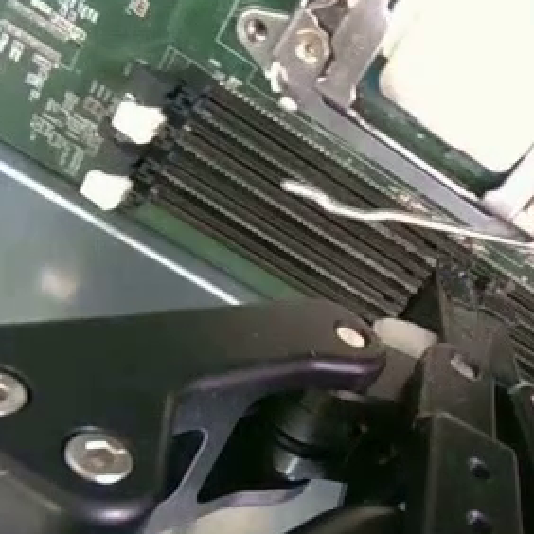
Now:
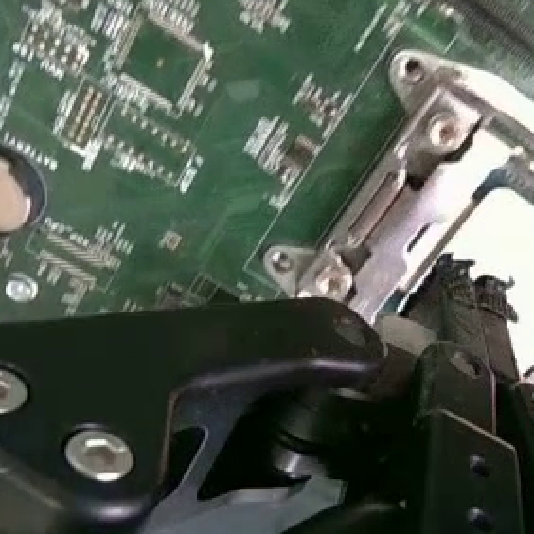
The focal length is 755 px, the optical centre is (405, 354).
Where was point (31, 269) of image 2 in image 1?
out of view
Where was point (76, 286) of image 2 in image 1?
[40, 64]
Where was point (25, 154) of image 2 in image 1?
out of view
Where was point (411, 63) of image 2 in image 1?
out of view
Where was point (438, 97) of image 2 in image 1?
out of view
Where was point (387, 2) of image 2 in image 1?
out of view
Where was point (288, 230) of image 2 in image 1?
out of view
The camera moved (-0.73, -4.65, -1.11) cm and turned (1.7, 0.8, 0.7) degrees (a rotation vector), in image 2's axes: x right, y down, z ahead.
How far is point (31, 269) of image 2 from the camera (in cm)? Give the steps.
Same point in image 1: out of view, so can't triangulate
Estimated depth: about 19.1 cm
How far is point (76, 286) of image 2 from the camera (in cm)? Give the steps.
Same point in image 1: (40, 64)
Lens distortion: small
Corrected for the turn = (40, 64) rotated by (-1.7, -0.8, -0.7) degrees = (28, 92)
Parallax in y = 92 - 286 = -194 px
Pixels from centre = 92 - 354 = -262 px
Depth = (focal length * move down - pixels from centre * move ahead) / parallax = (755 * (-4.65) - (-262) * (-1.11)) / (-194) = (-3510.75 - 290.82) / (-194) = -3801.57 / (-194) = 19.6 cm
